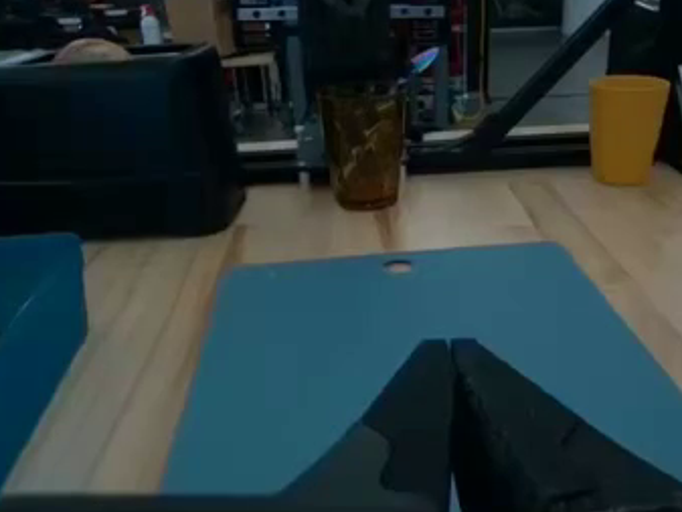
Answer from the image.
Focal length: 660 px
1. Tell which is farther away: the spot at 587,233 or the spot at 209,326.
Of the spot at 587,233 and the spot at 209,326, the one with the larger depth is the spot at 587,233.
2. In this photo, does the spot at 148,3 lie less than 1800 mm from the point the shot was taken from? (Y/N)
N.
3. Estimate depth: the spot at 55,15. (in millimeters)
The image puts the spot at 55,15 at a depth of 3092 mm.
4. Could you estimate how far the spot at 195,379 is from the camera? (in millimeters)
The distance from the camera to the spot at 195,379 is 413 mm.
